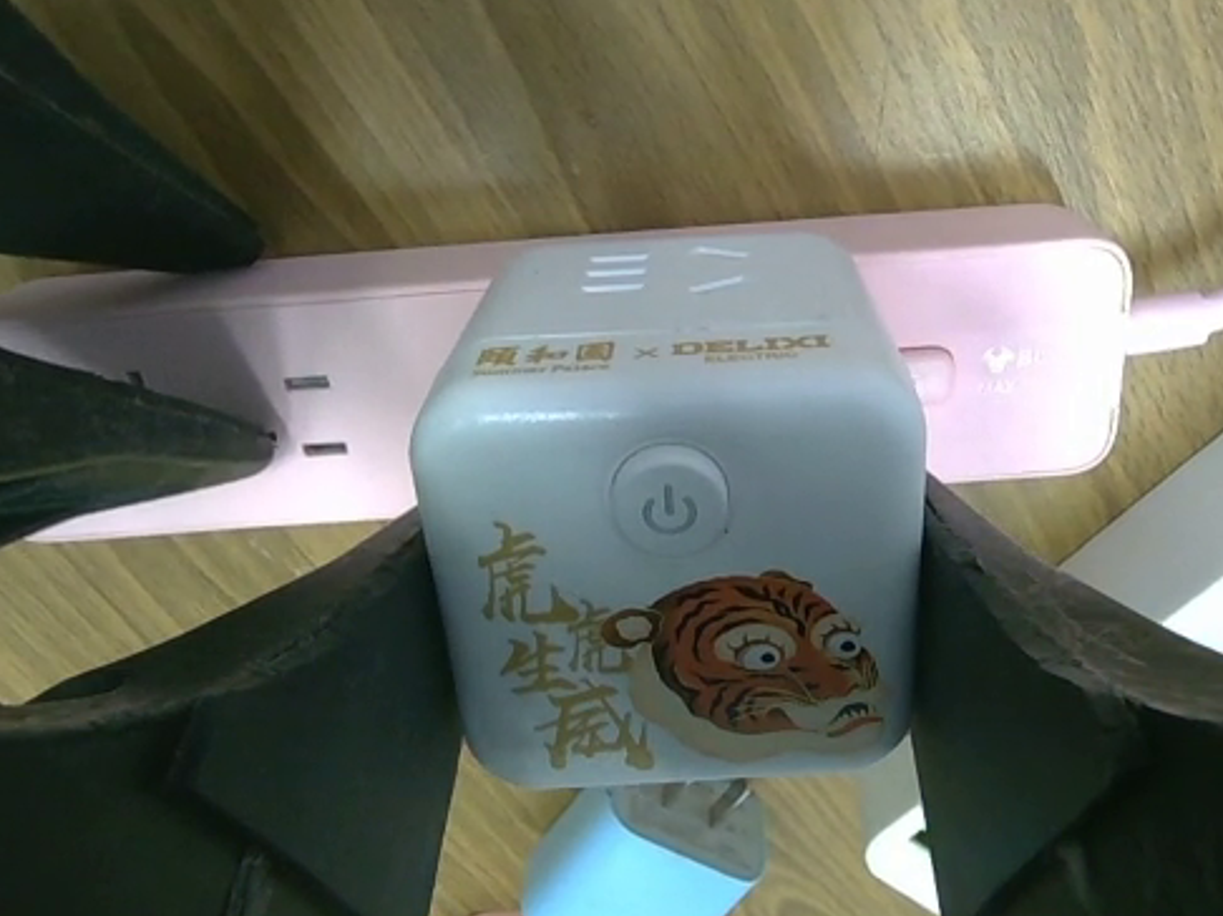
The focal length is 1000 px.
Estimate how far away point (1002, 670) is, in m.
0.084
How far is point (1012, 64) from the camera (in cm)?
17.0
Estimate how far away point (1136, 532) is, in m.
0.202
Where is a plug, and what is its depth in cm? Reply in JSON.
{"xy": [637, 869], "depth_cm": 21.5}
